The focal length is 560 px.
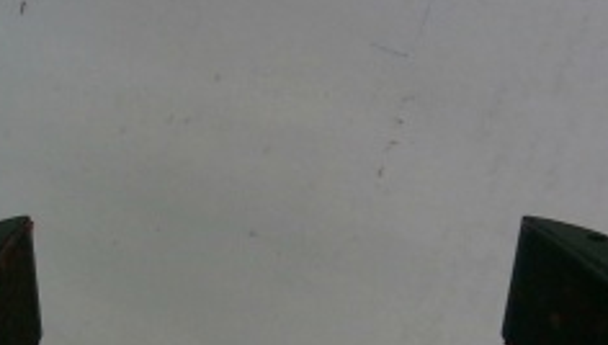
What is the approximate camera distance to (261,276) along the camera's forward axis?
9.36 inches

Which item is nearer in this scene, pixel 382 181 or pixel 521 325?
pixel 521 325

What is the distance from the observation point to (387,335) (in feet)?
0.812

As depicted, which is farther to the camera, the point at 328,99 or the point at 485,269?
the point at 485,269

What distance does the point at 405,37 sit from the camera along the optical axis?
0.221 m

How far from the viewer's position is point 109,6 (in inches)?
8.27

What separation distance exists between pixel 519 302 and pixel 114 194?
6.76 inches

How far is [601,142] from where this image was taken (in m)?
0.235

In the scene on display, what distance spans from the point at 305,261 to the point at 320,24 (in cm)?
9.5

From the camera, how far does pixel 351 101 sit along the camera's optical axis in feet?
0.737

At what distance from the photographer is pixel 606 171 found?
0.238 m

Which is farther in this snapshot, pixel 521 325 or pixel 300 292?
pixel 300 292

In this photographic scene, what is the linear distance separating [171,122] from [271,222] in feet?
0.191

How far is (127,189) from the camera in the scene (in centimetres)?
22.5

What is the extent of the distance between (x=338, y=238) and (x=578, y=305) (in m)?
0.154

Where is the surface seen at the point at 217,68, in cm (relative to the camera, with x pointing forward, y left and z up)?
(21.8, 3.4, 4.0)

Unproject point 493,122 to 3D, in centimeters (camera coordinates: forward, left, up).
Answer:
(23.0, -7.1, 1.9)

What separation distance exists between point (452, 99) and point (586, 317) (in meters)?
0.153

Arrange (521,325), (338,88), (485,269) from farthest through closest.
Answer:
(485,269), (338,88), (521,325)

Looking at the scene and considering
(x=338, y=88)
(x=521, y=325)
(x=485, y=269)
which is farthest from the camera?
(x=485, y=269)

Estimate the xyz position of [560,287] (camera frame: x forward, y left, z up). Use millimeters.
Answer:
(88, -37, -17)

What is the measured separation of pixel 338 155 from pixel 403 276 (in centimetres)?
5.9

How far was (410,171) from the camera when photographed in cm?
23.2
